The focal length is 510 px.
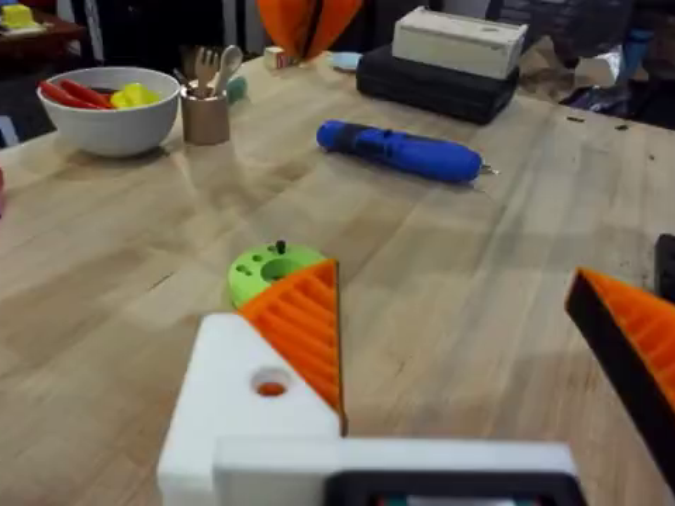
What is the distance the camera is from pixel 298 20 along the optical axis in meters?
0.310

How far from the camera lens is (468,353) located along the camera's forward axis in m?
0.393

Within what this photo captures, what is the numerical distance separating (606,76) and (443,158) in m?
0.715

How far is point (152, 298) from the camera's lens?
0.413 metres

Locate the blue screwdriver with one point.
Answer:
(398, 151)

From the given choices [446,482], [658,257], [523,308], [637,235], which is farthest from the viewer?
[637,235]

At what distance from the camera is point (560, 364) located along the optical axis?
1.286 ft

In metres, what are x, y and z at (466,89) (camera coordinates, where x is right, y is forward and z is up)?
(0.192, 0.766, 0.244)

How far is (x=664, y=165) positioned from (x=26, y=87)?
3.329 m

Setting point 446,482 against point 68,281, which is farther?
point 68,281

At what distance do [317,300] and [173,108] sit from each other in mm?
499

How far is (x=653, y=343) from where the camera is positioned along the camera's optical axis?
16.7cm

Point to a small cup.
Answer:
(206, 115)

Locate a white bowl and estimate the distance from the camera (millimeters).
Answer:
[108,117], 538 millimeters

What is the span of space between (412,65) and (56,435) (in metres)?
0.714

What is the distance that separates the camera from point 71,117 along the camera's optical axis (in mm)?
539

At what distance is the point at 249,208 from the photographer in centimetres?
53.6

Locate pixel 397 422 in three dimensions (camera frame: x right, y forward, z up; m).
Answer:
(0.039, 0.336, -0.112)

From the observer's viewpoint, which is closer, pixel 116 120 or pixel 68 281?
pixel 68 281

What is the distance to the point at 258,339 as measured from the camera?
0.146 m
